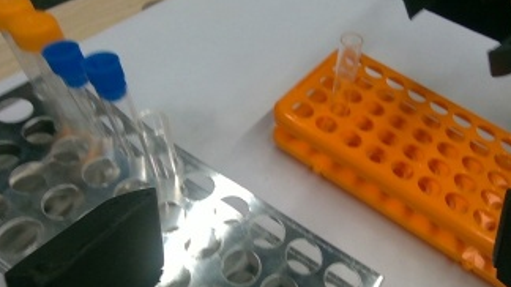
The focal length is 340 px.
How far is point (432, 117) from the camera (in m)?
0.297
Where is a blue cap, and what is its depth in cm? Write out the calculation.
Position in the image: (103, 65)
Opposite edges: (91, 83), (122, 68)
Apparent span = √((122 - 91)² + (83 - 68)²) = 34 px
Actual span ≈ 1.5 cm
Distance from the camera = focal length · actual span / apparent span = 340 · 1.5 / 34 = 15.0 cm
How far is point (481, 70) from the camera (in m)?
0.432
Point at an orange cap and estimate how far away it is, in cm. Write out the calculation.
Position in the image: (35, 30)
Opposite edges: (15, 42), (54, 17)
Apparent span = √((54 - 15)² + (42 - 17)²) = 46 px
Actual span ≈ 2.1 cm
Distance from the camera = focal length · actual span / apparent span = 340 · 2.1 / 46 = 15.5 cm
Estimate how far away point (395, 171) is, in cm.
26.4
